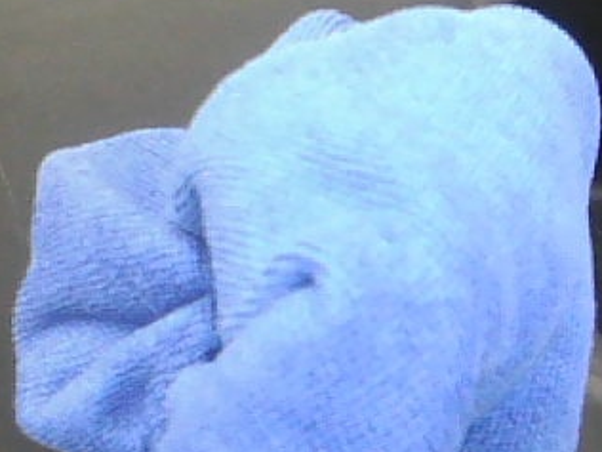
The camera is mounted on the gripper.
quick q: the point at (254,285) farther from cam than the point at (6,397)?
No
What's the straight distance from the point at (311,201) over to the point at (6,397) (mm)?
348 mm
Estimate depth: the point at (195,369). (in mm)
99 mm
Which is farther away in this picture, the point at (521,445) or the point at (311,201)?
The point at (521,445)
